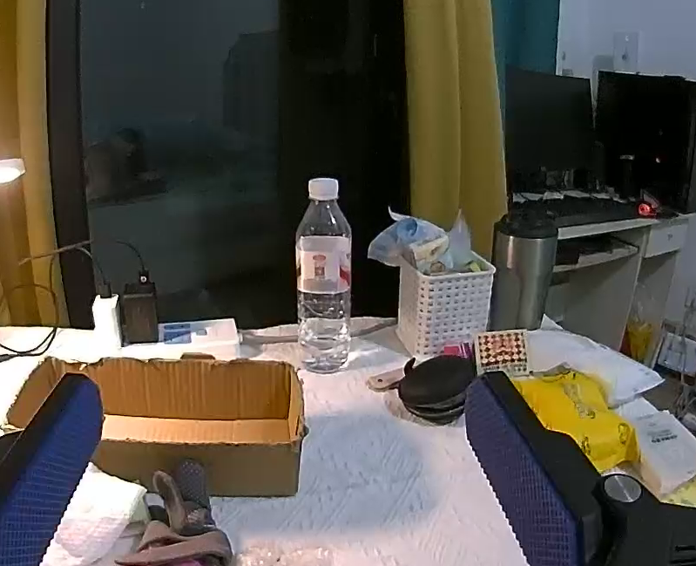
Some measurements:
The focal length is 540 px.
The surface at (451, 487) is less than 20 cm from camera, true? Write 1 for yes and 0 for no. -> 0
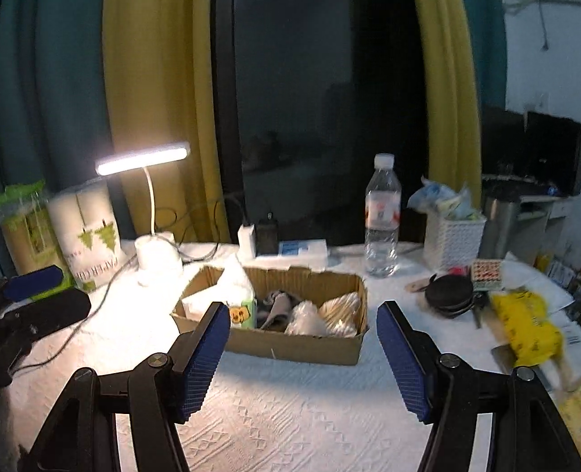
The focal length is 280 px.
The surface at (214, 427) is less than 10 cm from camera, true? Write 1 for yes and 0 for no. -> 0
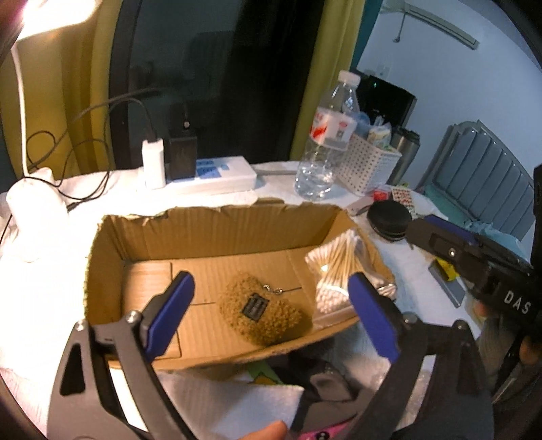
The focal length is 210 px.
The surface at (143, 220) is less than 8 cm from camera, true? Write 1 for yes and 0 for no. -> 0
